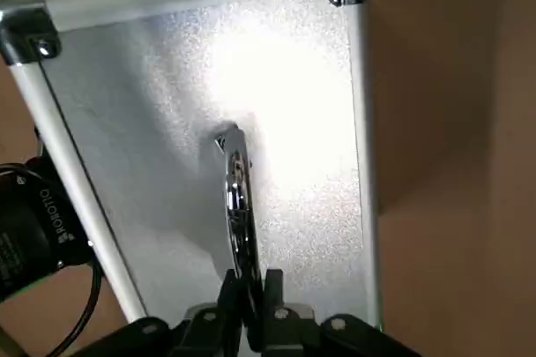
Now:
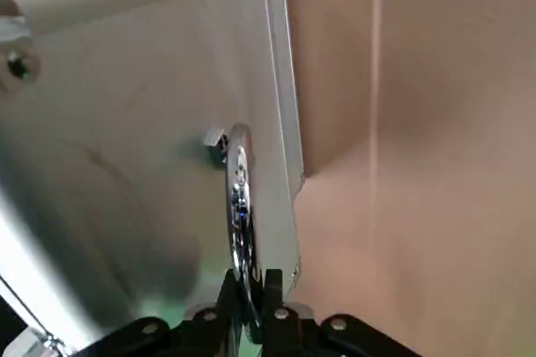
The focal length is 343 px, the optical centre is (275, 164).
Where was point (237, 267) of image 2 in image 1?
moved
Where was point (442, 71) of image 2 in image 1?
[521, 87]
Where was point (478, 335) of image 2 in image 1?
out of view
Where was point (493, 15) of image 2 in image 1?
out of view
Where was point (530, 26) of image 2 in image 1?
out of view
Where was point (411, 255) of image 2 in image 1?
[494, 291]
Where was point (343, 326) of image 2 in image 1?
on the gripper
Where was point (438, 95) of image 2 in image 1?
[518, 111]
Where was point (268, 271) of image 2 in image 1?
on the gripper
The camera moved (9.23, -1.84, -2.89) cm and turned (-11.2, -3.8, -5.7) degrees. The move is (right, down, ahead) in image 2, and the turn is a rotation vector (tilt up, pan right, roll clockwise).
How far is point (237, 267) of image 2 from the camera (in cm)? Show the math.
Same point in image 1: it moved, so can't triangulate
Depth by eye ≈ 13.3 cm
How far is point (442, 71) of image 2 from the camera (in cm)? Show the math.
Same point in image 1: (521, 87)
Lens distortion: small
Corrected for the turn = (521, 87) rotated by (11.2, 3.8, 5.7) degrees = (585, 36)
Disparity in x = 585 − 442 = 143 px
Pixels from centre = 585 − 275 = 310 px
Depth = (focal length × move right − pixels from centre × move ahead) ÷ disparity = (343 × 9.23 − 310 × (-2.89)) ÷ 143 = (3165.89 − (-895.9)) ÷ 143 = 4061.79 ÷ 143 = 28.4 cm
